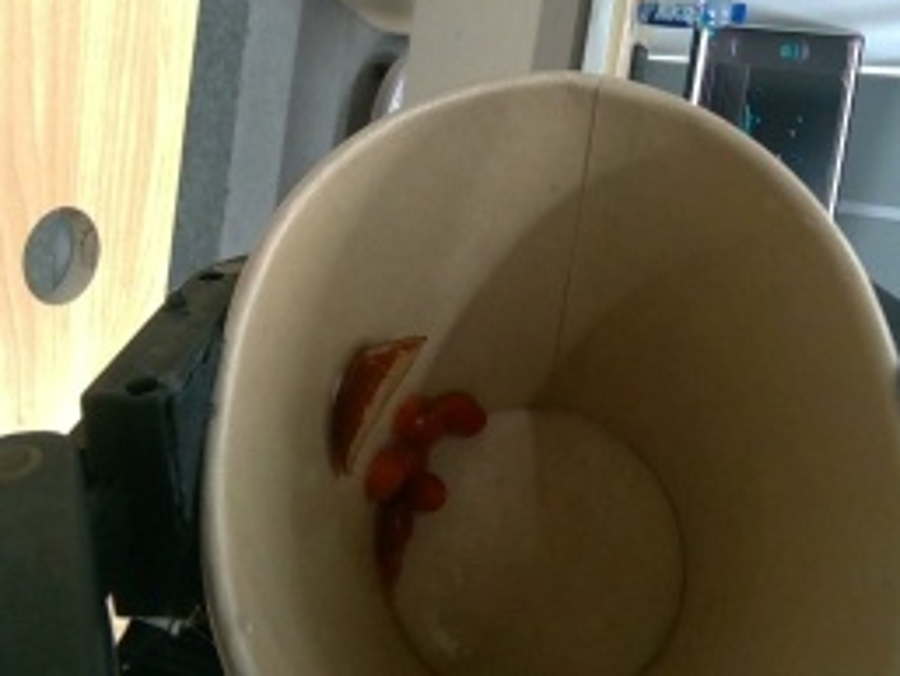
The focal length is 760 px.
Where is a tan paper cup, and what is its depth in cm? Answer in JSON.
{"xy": [681, 527], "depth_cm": 12.7}
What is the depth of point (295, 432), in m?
0.091
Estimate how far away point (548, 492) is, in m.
0.136
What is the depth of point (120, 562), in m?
0.072
